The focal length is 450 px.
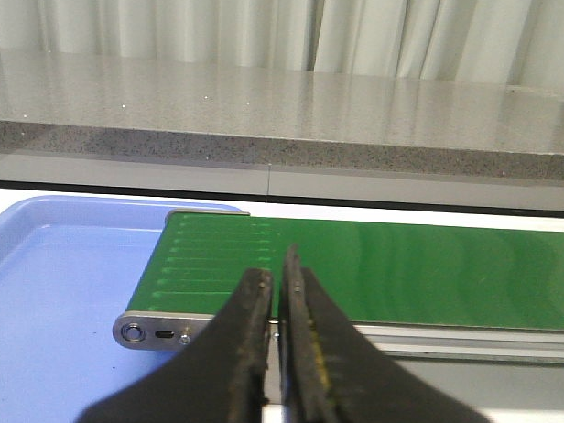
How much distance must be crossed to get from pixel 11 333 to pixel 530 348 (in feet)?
1.287

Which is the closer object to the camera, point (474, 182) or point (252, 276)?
point (252, 276)

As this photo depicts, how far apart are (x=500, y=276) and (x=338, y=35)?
0.862 metres

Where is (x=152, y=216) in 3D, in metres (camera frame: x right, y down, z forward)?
(-0.152, 0.006, 0.528)

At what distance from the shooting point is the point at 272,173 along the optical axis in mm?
617

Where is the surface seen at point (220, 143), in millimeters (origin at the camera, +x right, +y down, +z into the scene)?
(-82, -90, 591)

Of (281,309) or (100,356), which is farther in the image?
(100,356)

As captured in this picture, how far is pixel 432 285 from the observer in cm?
35.2

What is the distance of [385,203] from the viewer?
2.104 feet

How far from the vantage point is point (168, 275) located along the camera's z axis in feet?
1.123

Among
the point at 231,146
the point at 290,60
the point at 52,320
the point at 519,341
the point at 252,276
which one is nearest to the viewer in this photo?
the point at 252,276

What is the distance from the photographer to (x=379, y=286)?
0.347 meters

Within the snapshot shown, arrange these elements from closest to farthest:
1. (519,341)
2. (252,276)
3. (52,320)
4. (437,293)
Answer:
1. (252,276)
2. (519,341)
3. (437,293)
4. (52,320)

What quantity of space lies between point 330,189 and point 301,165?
5.6cm

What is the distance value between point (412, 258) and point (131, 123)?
41.3 centimetres

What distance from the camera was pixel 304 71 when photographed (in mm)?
1123

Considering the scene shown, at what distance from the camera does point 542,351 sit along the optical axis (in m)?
0.317

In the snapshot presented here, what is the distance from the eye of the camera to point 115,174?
61.5 centimetres

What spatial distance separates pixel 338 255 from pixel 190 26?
2.799 feet

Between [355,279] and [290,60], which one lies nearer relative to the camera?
[355,279]

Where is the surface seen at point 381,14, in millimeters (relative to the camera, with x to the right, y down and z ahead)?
(239, -475, 1070)

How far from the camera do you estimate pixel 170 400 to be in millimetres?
62

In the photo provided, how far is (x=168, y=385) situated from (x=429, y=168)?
23.34 inches
